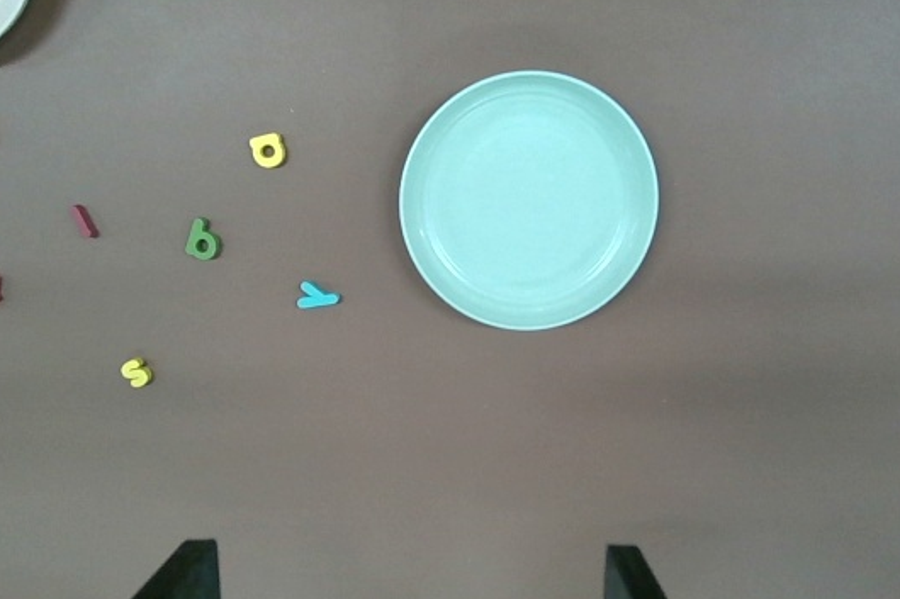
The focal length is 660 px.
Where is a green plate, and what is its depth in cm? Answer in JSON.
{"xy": [528, 199], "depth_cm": 52.5}
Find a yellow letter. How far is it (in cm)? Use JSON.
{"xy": [265, 150], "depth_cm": 52.6}
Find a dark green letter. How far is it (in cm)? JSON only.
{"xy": [201, 240], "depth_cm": 54.8}
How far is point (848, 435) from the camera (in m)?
0.575
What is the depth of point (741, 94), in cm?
50.1
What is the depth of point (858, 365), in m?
0.557
